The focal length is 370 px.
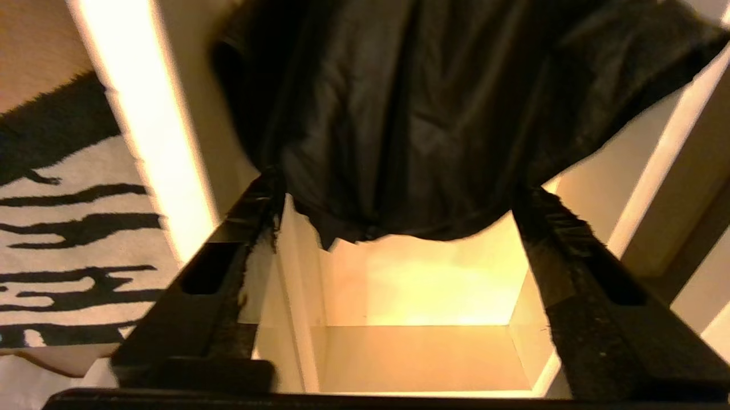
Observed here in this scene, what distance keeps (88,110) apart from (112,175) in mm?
102

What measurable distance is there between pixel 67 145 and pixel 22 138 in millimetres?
54

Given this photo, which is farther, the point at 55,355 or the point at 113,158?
the point at 55,355

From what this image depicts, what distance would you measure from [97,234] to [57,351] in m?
0.363

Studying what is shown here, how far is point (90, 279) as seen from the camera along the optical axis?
65.9 centimetres

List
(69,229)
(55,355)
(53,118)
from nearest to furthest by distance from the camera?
(53,118) < (69,229) < (55,355)

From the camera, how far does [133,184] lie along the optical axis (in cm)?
56.3

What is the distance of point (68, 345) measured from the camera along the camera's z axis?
0.754 meters

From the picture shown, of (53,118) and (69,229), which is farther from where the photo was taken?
(69,229)

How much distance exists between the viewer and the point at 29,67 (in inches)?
17.94

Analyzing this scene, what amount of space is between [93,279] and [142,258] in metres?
0.110

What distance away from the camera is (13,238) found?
1.955ft

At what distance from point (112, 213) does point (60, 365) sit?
0.467 metres

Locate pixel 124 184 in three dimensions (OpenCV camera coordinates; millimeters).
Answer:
(-375, -35, 560)

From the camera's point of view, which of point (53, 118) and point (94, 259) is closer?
point (53, 118)

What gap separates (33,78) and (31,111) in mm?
51

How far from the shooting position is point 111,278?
26.05 inches

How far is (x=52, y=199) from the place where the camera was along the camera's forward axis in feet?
1.845

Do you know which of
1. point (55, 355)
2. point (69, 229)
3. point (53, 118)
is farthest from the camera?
point (55, 355)

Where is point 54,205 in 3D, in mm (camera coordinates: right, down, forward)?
(-492, -1, 569)

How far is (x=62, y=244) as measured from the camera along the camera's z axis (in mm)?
612

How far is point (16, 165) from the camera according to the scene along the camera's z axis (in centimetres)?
52.6

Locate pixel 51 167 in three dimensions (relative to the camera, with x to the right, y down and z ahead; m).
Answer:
(-0.466, -0.058, 0.534)
